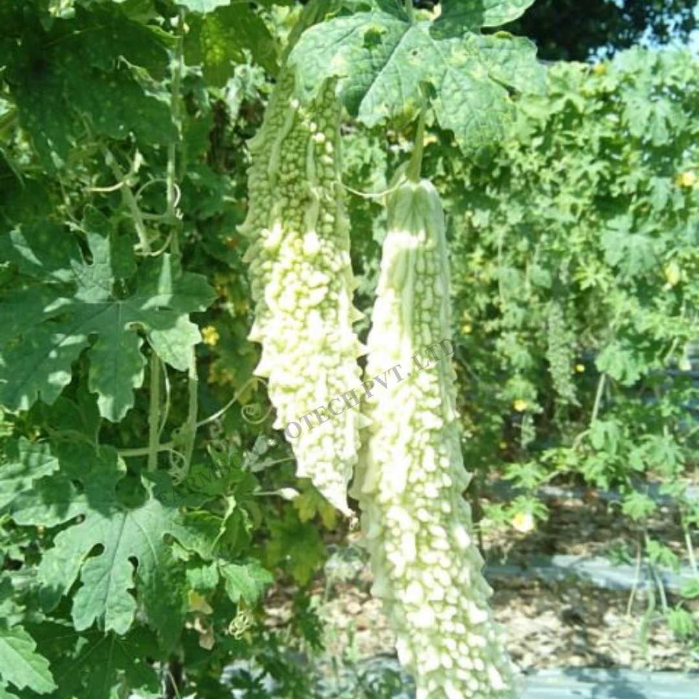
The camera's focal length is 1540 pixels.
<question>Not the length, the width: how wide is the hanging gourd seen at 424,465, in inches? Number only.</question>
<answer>1.9</answer>
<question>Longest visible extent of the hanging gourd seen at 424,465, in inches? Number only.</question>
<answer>9.6</answer>
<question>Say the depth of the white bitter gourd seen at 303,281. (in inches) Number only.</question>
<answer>27.7</answer>
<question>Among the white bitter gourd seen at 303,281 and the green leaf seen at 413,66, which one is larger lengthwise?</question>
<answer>white bitter gourd</answer>
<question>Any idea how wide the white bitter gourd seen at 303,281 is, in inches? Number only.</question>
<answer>1.8</answer>
